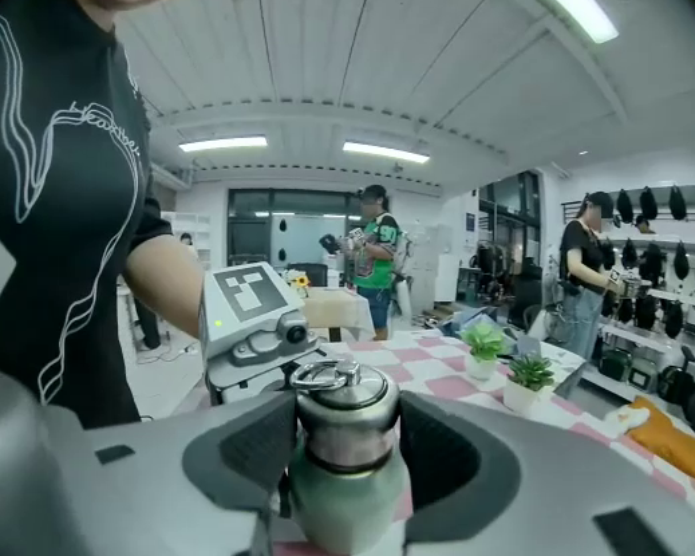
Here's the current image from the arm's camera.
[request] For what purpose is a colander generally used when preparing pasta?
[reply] Draining the cooking water
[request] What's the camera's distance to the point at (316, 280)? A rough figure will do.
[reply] Approx. 2.4 metres
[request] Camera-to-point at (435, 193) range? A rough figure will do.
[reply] Approx. 4.1 metres
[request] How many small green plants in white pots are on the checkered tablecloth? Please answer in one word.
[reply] Two
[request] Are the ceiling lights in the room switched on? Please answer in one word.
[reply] Yes
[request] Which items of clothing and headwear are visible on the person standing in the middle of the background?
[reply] Dark cap, green jersey, blue shorts
